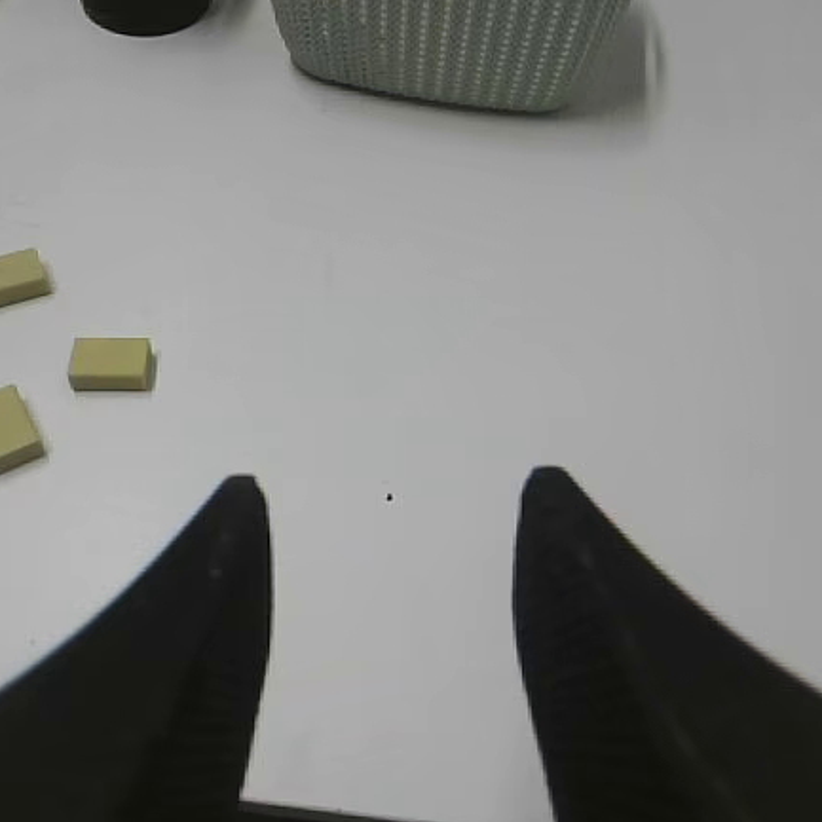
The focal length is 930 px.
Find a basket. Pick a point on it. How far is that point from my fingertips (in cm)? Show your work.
Where the fingertips would meet: pixel (399, 547), depth ~ 12.1 cm
Basket: pixel (469, 18), depth ~ 46.3 cm
Ahead = object depth - fingertip depth = 46.3 - 12.1 = 34.2 cm
Right of the fingertips ~ 3.1 cm
Down from the fingertips ~ -19.1 cm
Total distance = sqrt(ahead**2 + right**2 + down**2) = sqrt(34.2**2 + 3.1**2 + (-19.1)**2) = 39.3 cm
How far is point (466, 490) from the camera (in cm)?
37.3
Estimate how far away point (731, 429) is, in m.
0.400
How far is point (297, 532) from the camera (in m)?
0.357
